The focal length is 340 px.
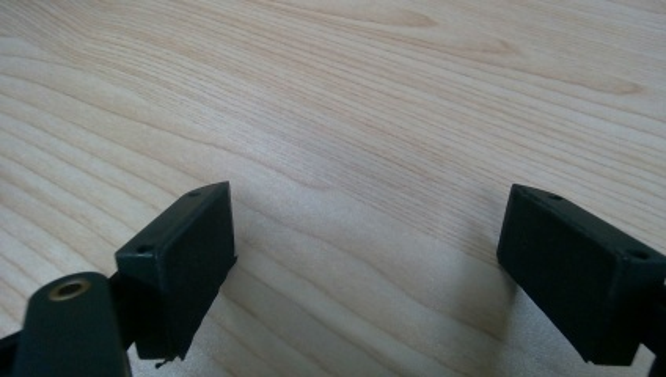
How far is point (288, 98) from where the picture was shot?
13.0 centimetres

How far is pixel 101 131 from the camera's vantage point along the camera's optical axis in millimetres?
123

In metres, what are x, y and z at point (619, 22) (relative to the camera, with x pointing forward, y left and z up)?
(0.149, -0.126, 0.073)

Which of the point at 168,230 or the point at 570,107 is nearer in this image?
the point at 168,230

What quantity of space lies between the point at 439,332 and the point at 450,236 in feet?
0.092

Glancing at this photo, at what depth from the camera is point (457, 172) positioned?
0.115 m

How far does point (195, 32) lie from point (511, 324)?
161mm

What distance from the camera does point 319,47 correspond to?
14.2 centimetres

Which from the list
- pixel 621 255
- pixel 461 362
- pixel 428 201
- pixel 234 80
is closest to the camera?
pixel 621 255

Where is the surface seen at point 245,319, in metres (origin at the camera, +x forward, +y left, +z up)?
(0.093, 0.024, -0.036)

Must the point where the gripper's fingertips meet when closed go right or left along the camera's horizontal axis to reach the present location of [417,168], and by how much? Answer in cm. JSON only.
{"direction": "right", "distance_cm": 2.0}

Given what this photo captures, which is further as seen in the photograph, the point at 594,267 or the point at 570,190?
the point at 570,190

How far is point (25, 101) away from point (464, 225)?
16.6 centimetres

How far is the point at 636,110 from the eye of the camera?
12.6 centimetres

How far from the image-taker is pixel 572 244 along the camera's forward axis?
0.067 m

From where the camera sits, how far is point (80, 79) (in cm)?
13.5

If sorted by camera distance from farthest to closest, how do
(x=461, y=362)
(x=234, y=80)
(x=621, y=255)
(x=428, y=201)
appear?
(x=234, y=80)
(x=428, y=201)
(x=461, y=362)
(x=621, y=255)

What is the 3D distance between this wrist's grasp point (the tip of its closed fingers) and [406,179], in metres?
0.018

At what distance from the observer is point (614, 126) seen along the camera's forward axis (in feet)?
0.404

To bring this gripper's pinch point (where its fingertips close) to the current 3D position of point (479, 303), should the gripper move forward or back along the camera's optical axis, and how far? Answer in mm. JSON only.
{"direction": "back", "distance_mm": 18}

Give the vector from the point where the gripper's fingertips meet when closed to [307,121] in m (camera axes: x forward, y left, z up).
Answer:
(0.012, 0.018, 0.031)

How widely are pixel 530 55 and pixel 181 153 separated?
142 millimetres

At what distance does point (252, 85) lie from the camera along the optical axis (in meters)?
0.133

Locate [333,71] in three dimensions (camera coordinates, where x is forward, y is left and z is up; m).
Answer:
(0.136, -0.001, 0.047)

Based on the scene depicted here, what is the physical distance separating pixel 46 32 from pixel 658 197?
0.802ft

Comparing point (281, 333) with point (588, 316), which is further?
point (281, 333)
